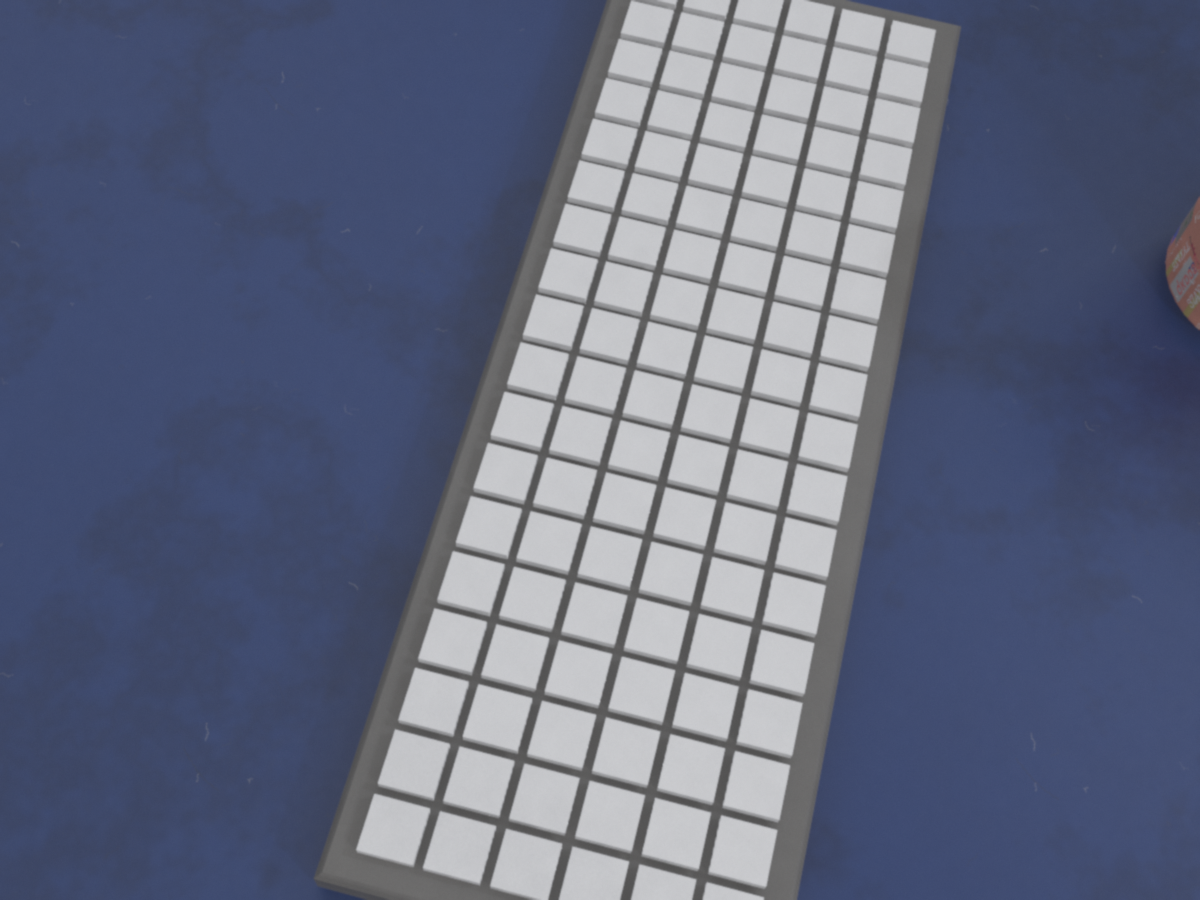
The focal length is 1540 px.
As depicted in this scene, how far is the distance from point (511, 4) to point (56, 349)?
0.214 m

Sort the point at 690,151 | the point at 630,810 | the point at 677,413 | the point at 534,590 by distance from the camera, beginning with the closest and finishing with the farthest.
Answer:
the point at 630,810 → the point at 534,590 → the point at 677,413 → the point at 690,151

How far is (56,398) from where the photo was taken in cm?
49.8

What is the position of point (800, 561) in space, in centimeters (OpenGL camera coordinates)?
(6.1, -3.4, -46.7)

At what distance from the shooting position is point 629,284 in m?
0.509

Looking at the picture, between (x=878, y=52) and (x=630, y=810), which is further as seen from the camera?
(x=878, y=52)

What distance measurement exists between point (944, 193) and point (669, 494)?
0.168 m

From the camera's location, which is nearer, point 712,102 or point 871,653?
point 871,653

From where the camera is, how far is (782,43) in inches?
22.07

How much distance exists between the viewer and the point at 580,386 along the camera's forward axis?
19.33 inches

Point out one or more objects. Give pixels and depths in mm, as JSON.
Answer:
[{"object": "keyboard", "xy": [662, 474], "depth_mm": 481}]

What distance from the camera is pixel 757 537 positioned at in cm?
47.0

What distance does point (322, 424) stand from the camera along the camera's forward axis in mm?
499

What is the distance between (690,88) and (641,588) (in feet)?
0.632

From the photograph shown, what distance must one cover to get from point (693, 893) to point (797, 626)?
84 millimetres

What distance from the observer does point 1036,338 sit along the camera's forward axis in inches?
20.80

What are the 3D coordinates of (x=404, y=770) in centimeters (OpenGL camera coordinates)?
(-5.5, -9.0, -43.2)

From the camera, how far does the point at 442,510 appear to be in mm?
472
